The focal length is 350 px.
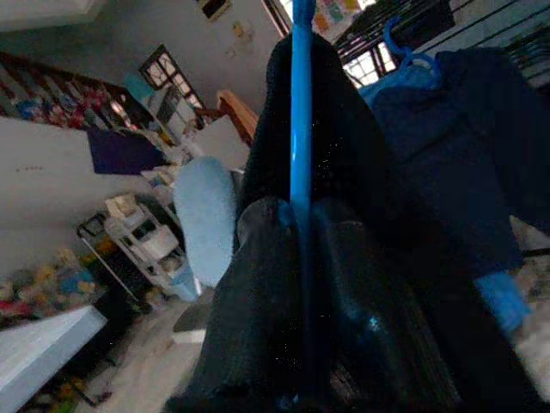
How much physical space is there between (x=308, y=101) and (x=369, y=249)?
48 millimetres

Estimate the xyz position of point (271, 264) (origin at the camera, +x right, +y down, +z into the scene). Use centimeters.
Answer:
(0.0, 1.2, 6.3)

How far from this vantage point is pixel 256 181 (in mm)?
119

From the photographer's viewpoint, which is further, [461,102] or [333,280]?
[461,102]

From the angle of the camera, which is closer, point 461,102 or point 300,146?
point 300,146

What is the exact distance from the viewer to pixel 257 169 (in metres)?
0.120

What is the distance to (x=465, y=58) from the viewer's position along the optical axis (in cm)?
62.8

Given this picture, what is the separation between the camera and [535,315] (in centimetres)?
85.7

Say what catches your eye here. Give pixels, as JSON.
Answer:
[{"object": "rack", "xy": [372, 41]}]

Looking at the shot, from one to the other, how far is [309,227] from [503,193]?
0.709 m

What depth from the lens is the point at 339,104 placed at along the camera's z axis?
11.0cm

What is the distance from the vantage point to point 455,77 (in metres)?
0.624

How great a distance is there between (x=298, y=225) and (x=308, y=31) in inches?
2.36

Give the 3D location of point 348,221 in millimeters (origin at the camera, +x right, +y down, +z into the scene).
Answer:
(17, 5, 78)

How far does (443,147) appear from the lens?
62.8 cm

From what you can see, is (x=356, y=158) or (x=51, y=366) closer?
(x=356, y=158)

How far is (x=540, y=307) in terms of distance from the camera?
2.841ft

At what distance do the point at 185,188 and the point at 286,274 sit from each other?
1.135m
